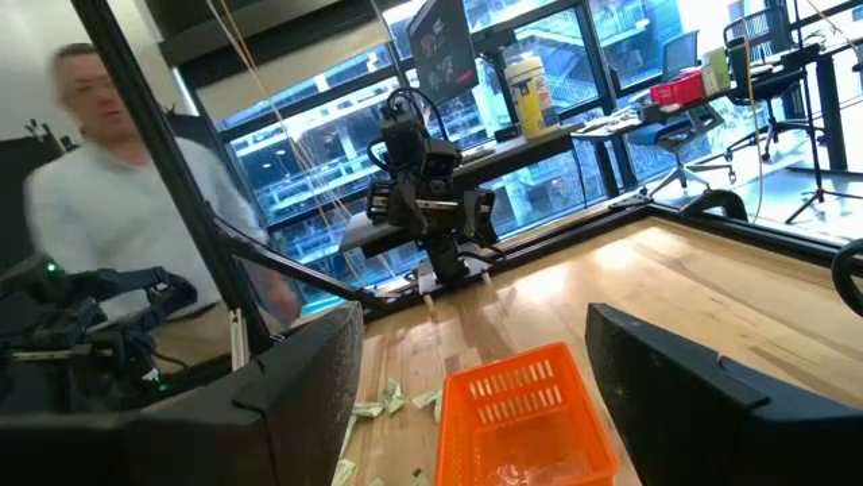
Query: Side of the small orange perforated plastic bin @ (x=522, y=434) with respect to the end effector: left or right?
Result: Right, no doubt.
Query: Still short of the small orange perforated plastic bin @ (x=522, y=434) after the jaws advance 0.13m straight ahead? True or false?
Result: true
Query: Give the vertical distance between the gripper's pointing direction and the small orange perforated plastic bin @ (x=522, y=434) in the hand-mounted camera view.
Result: Around 0.222m down, I think.
